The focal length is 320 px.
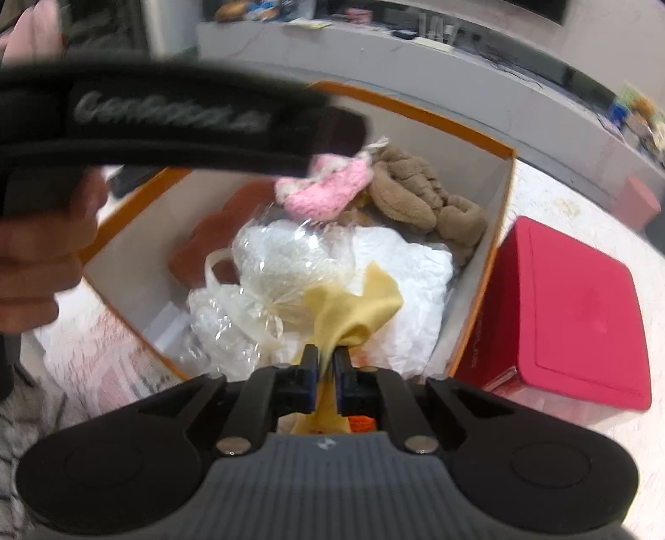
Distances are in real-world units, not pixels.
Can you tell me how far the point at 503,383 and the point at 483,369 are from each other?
28 mm

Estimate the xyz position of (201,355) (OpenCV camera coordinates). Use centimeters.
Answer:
(-10.3, 6.7, 22.9)

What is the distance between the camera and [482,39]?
122.3cm

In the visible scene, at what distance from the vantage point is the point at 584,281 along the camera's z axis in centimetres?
15.1

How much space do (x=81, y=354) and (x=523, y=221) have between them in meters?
0.38

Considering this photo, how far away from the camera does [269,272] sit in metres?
0.19

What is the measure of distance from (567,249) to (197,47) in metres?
2.77

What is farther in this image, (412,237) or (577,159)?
(577,159)

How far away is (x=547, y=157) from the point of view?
49.72 inches

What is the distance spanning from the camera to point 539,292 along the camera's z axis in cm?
14.3

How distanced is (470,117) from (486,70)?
0.920 ft

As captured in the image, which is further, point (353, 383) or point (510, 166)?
point (510, 166)

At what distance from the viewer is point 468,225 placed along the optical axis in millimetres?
234

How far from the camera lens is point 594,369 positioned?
0.12 m

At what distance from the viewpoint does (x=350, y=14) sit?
1.46 meters

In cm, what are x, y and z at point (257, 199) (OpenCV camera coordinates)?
(-6.1, -5.7, 25.0)

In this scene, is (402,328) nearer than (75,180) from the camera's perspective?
No
